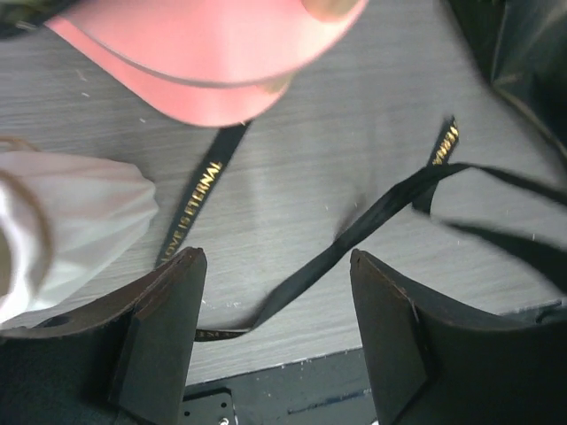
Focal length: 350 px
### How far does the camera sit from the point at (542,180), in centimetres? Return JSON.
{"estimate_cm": 43.8}

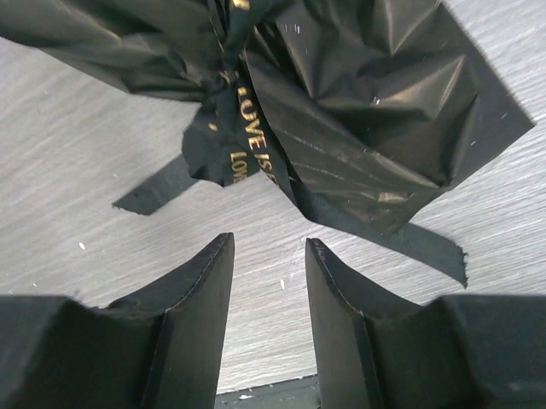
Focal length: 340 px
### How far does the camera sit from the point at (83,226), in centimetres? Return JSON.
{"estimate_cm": 29.4}

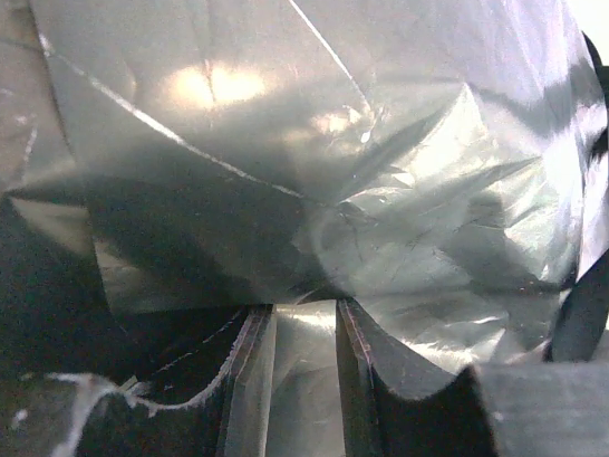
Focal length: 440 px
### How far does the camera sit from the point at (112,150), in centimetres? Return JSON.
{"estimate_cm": 9.4}

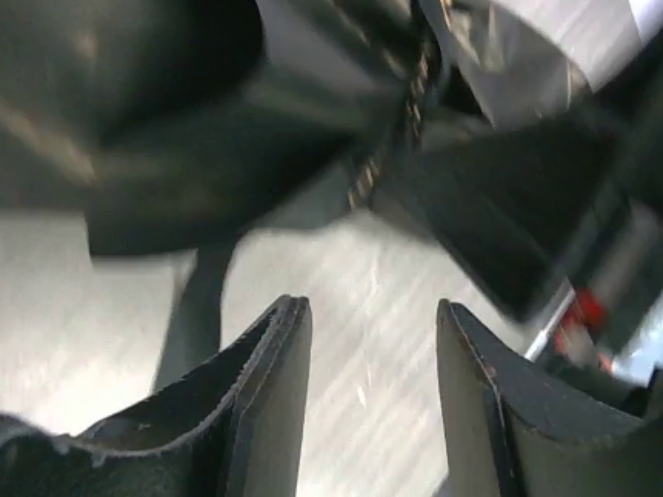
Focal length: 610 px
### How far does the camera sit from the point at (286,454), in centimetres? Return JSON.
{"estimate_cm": 10.9}

